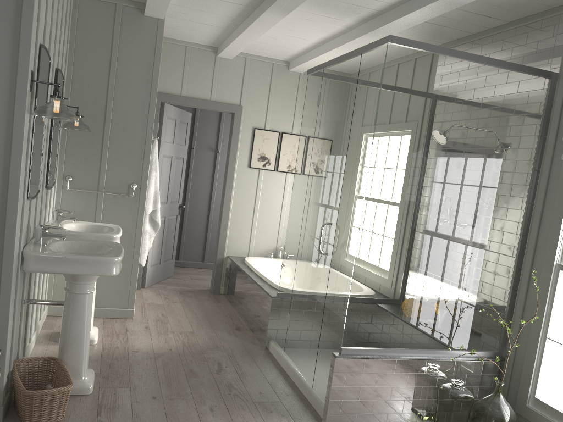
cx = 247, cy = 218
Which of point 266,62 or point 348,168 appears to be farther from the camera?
point 266,62

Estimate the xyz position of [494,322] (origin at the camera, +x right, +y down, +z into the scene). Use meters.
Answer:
(1.65, 0.70, 3.25)

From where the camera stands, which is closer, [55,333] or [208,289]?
[55,333]

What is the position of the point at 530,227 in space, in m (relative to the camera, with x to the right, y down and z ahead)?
(1.85, 0.06, 3.16)

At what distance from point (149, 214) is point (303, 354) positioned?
1978mm

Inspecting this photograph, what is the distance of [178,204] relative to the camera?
6135mm

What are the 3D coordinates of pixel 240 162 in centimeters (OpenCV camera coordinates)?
(-8, -64, 561)

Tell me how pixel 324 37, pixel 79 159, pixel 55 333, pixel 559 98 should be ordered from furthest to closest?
pixel 324 37 → pixel 79 159 → pixel 55 333 → pixel 559 98

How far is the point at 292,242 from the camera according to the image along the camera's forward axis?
12.8ft

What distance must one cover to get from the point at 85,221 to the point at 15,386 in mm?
1813

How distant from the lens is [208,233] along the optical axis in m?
6.95

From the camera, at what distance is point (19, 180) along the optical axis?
245cm

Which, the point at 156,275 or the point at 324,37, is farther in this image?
the point at 156,275

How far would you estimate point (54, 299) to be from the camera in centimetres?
428

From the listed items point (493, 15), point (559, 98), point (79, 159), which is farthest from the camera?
point (79, 159)

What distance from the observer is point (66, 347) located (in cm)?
297

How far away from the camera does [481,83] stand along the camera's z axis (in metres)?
2.98

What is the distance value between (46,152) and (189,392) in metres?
1.87

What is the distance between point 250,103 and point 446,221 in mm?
3080

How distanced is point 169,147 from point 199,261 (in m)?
2.00

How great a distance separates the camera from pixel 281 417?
302 cm

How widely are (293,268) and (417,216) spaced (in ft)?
3.80

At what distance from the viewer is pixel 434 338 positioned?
10.3ft
